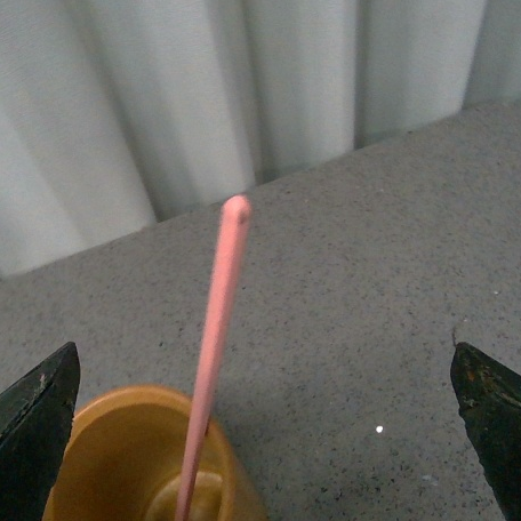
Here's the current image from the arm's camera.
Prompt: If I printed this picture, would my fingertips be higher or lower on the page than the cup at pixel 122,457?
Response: Higher

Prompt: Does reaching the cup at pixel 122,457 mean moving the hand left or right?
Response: Left

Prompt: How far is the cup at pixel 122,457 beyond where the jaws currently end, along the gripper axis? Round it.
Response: 6 centimetres

